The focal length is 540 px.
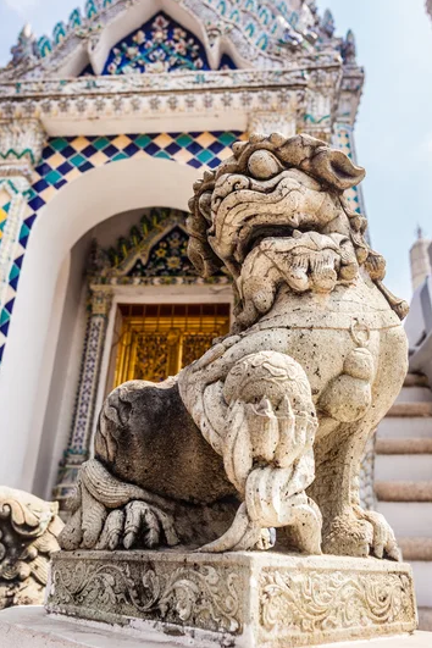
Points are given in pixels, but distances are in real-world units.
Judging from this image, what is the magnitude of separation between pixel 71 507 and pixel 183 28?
5.29 m

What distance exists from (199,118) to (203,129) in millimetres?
116

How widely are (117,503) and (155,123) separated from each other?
397 centimetres

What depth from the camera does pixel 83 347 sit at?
224 inches

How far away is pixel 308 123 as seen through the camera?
4537mm

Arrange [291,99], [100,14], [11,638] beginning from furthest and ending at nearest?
[100,14] > [291,99] > [11,638]

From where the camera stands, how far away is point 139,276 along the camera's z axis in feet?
19.4

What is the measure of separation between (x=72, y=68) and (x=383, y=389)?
194 inches

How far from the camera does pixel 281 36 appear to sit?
499 centimetres

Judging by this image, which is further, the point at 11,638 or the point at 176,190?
the point at 176,190

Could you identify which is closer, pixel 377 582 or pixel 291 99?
pixel 377 582

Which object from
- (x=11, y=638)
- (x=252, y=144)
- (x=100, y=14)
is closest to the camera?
(x=11, y=638)

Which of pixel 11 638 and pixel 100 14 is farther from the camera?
pixel 100 14

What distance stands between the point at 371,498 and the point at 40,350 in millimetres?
2880

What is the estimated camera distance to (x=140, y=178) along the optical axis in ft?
15.9

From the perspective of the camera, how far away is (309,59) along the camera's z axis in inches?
188

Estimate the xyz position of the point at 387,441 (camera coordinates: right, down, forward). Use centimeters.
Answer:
(113, 77, 353)

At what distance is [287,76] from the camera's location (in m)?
4.54

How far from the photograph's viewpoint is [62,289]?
17.9 ft

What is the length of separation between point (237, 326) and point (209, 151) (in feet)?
11.0

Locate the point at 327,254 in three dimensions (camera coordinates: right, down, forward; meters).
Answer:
(0.30, -0.19, 1.45)

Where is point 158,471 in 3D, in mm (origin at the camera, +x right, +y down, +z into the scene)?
(-161, 409, 1487)

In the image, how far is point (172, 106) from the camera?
4.58 meters
